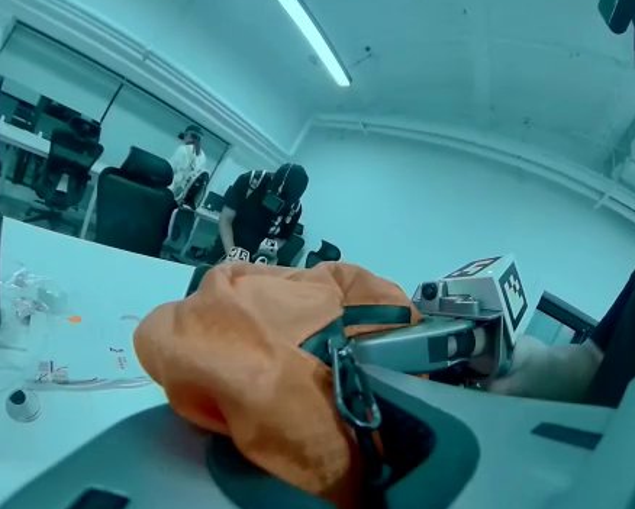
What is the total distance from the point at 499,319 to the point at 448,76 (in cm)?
277.0

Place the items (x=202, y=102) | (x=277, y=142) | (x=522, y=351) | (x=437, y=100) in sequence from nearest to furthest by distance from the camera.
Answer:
(x=522, y=351) → (x=437, y=100) → (x=202, y=102) → (x=277, y=142)

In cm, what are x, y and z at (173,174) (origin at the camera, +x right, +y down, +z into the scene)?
(-90.0, -49.4, 120.6)

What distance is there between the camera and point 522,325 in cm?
14.8

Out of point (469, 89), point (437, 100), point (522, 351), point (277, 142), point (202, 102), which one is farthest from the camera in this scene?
point (277, 142)

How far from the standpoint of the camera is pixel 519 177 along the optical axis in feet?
5.584

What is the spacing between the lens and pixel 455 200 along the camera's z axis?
2.019 metres

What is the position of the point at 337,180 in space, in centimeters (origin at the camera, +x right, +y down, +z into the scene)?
(25.2, -98.7, 282.5)

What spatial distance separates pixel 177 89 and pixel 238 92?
787 mm

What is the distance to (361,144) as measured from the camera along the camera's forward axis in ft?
9.124

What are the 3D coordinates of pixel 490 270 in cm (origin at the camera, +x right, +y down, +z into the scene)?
(15.2, 1.4, 15.9)

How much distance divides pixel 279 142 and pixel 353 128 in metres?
1.119

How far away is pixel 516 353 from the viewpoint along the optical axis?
137 mm

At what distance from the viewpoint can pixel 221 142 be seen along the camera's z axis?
3103 mm

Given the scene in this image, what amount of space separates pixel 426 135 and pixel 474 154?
0.592 m

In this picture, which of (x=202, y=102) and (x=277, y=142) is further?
(x=277, y=142)

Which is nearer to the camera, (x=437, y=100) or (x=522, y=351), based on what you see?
(x=522, y=351)

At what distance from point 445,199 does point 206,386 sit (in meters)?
2.531

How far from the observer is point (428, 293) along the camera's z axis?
0.205 meters

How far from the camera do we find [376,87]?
2369 millimetres

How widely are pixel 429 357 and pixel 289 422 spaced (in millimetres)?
106

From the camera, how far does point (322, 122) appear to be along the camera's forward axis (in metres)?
3.170

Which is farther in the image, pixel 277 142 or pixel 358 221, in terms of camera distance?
pixel 277 142
